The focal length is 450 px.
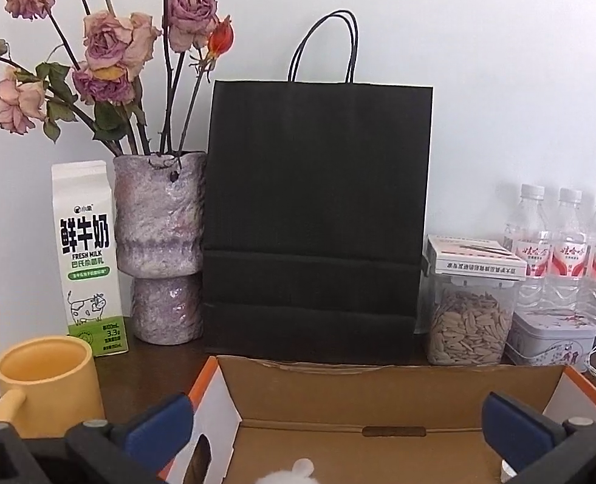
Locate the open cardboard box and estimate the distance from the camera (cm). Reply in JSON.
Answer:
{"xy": [389, 381], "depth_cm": 37.0}

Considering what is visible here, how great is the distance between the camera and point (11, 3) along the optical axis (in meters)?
0.408

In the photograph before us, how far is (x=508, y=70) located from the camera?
1.810 feet

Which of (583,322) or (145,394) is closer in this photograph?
(145,394)

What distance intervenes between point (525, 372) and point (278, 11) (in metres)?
0.539

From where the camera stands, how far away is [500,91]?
22.00 inches

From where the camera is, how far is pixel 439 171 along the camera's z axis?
1.933 ft

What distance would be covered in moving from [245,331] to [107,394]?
184mm

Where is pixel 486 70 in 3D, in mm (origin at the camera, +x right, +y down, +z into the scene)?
(252, -243, 556)

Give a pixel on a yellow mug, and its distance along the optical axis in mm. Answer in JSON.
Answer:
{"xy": [46, 381], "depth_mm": 306}

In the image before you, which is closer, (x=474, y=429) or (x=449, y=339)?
(x=474, y=429)

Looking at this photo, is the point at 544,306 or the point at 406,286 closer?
the point at 406,286

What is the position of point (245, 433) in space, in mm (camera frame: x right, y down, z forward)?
(-49, 168, 373)

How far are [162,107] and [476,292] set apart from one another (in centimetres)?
47.1

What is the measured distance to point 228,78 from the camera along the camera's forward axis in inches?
23.38

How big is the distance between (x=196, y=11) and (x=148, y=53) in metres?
0.066

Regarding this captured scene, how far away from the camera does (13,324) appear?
2.337 ft

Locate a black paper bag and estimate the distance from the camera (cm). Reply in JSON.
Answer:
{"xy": [317, 206], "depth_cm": 50.7}

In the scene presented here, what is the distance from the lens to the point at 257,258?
524 millimetres

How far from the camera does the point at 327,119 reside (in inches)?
19.47
